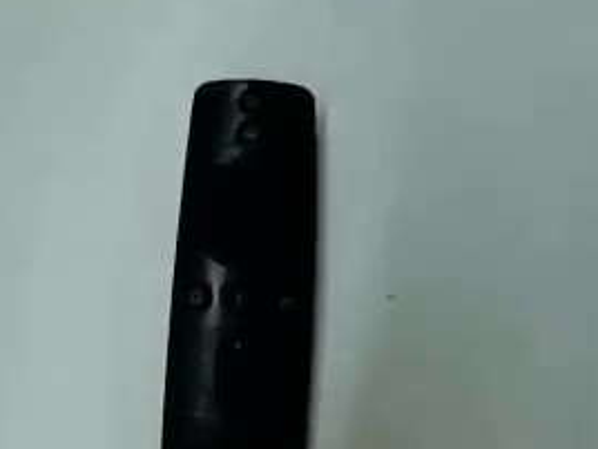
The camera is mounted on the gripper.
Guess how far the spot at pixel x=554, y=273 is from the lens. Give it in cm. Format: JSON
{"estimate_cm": 14.6}

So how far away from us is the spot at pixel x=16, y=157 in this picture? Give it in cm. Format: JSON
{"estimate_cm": 14.0}

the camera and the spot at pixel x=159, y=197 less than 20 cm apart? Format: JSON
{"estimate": true}

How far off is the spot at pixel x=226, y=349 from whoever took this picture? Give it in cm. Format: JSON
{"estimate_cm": 11.0}

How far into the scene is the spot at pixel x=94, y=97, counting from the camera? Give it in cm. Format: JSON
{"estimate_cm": 14.9}

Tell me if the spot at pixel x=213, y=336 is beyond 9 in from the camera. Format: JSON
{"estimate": false}

